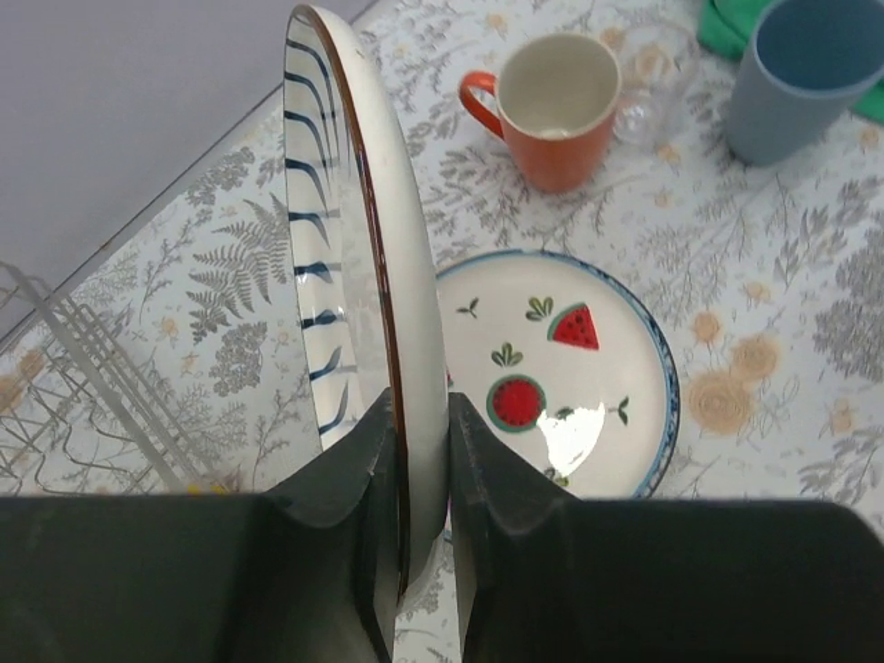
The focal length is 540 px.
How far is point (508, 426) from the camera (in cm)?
37.9
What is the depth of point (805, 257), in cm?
39.3
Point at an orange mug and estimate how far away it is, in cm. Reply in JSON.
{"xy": [557, 89], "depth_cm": 39.2}
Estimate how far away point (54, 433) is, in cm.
51.3
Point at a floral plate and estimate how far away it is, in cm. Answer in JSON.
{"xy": [562, 359], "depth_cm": 38.1}
